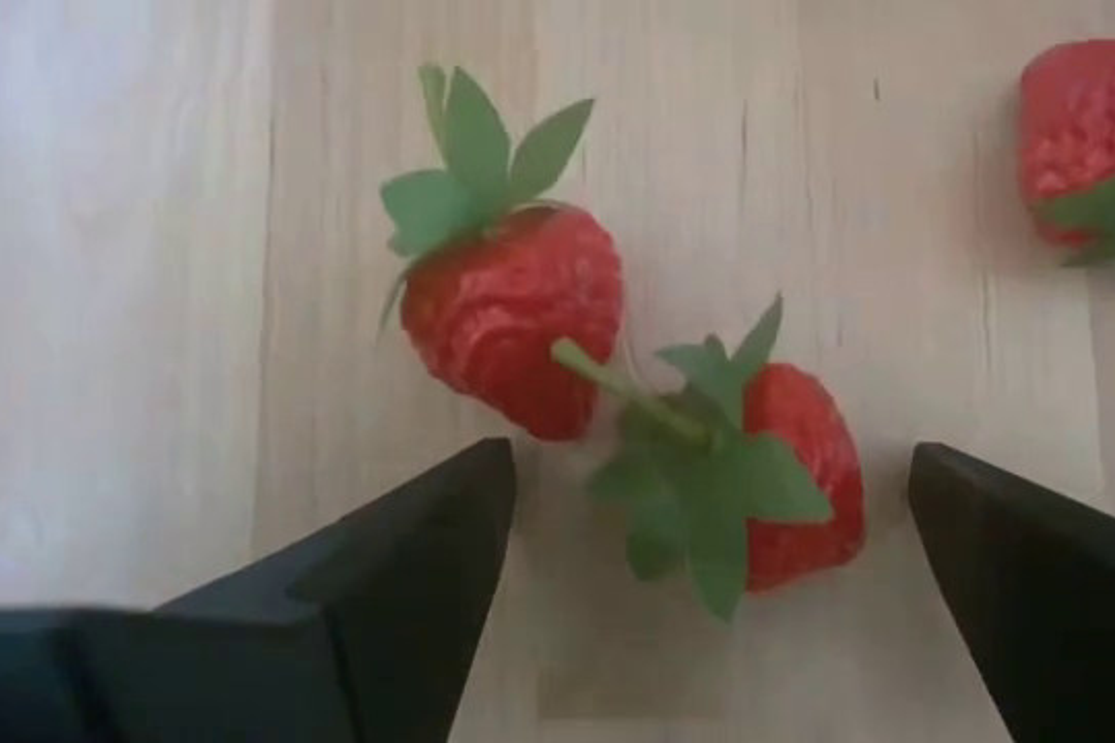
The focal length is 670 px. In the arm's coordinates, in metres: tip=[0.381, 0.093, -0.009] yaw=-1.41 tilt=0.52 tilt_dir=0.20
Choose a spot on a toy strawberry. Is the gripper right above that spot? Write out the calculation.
Toy strawberry: pixel (729, 473)
Spot straight below the gripper: (721, 484)
Gap right in the picture ≈ -0.001 m
Gap up in the picture ≈ 0.002 m
Picture right, in the arm's axes = (cos(yaw), sin(yaw)) = (cos(-1.41), sin(-1.41)) = (0.160, -0.987)
Picture up, in the arm's axes = (-sin(yaw), cos(yaw)) = (0.987, 0.160)
Move = gap right × picture right + gap up × picture up = -0.001 × (0.160, -0.987) + 0.002 × (0.987, 0.160) = (0.002, 0.001) m
Goal = tip + move = (0.381, 0.093) + (0.002, 0.001) = (0.383, 0.094) m
Length of the move = √(0.002² + 0.001²) = 0.002 m
Lined up (within 0.02 m)? 0.002 < 0.02, so yes
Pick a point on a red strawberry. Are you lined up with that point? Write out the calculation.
Red strawberry: pixel (789, 401)
Spot straight below the gripper: (721, 484)
Gap right in the picture ≈ 0.007 m
Gap up in the picture ≈ 0.011 m
Picture right, in the arm's axes = (cos(yaw), sin(yaw)) = (cos(-1.41), sin(-1.41)) = (0.160, -0.987)
Picture up, in the arm's axes = (-sin(yaw), cos(yaw)) = (0.987, 0.160)
Move = gap right × picture right + gap up × picture up = 0.007 × (0.160, -0.987) + 0.011 × (0.987, 0.160) = (0.012, -0.005) m
Goal = tip + move = (0.381, 0.093) + (0.012, -0.005) = (0.393, 0.088) m
Length of the move = √(0.012² + (-0.005)²) = 0.013 m
Lined up (within 0.02 m)? 0.013 < 0.02, so yes
